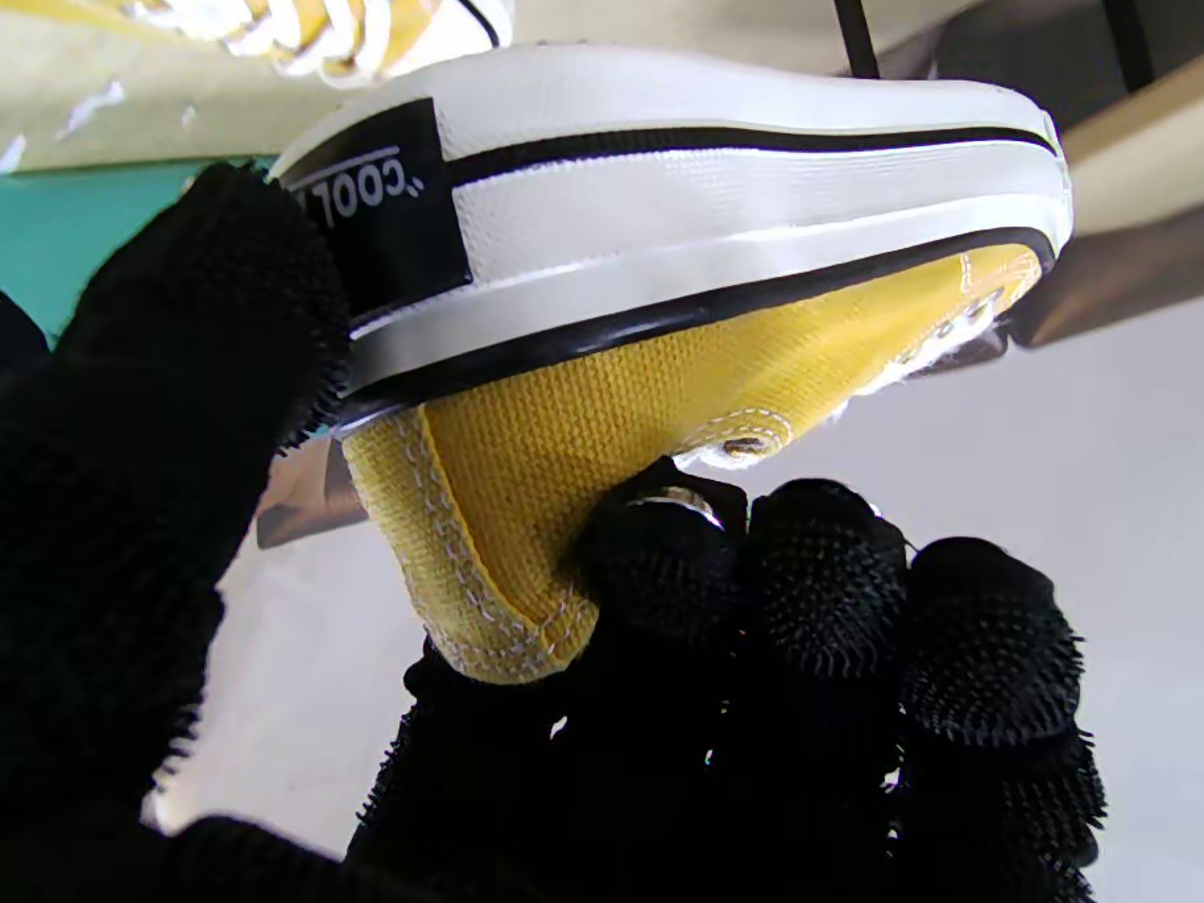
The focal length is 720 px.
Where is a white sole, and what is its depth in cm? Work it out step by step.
Position in the image: (700, 178)
Edge pixels: (641, 50), (704, 322)
Size in pixels = sqrt((704 - 641)**2 + (322 - 50)**2) = 279 px
True size ~ 3.5 cm
Depth = focal length * true size / size in pixels = 720 * 3.5 / 279 = 9.0 cm
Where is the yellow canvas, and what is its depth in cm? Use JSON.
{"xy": [595, 440], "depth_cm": 9.4}
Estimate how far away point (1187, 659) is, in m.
0.397
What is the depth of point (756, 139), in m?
0.097
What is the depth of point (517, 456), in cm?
9.2
